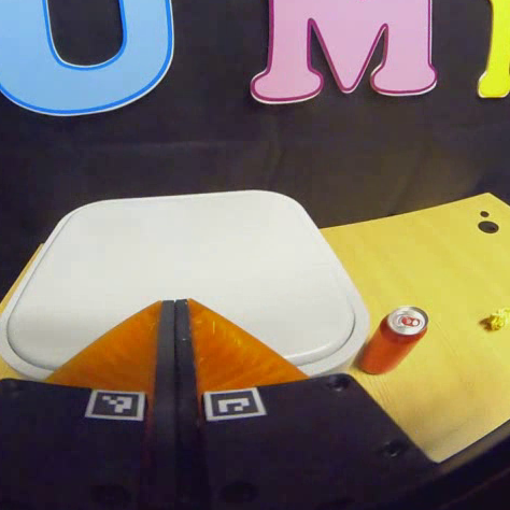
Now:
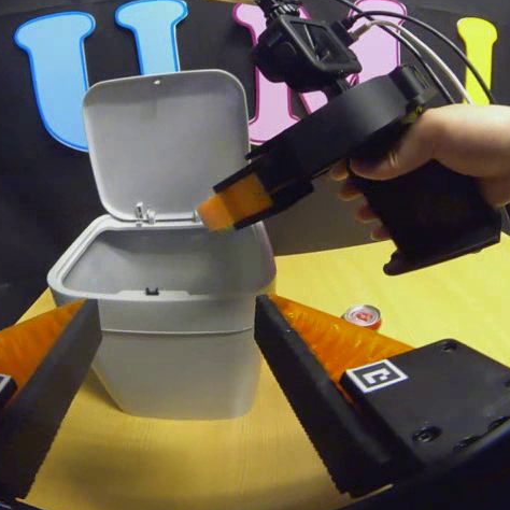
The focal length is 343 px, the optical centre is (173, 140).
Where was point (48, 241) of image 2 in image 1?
[14, 223]
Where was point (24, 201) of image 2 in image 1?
out of view
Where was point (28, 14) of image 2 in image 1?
out of view
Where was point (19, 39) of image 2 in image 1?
out of view
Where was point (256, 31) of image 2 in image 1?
out of view
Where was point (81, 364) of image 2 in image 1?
on the gripper
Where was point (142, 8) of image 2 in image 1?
out of view
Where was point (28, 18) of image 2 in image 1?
out of view
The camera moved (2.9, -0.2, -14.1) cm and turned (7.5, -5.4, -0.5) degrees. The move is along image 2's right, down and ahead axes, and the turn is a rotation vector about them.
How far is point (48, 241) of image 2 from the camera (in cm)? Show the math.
Same point in image 1: (14, 223)
Lens distortion: too large to triangulate
Depth by eye ≈ 74.3 cm
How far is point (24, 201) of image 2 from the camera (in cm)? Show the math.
Same point in image 1: out of view, so can't triangulate
Depth by eye ≈ 71.1 cm
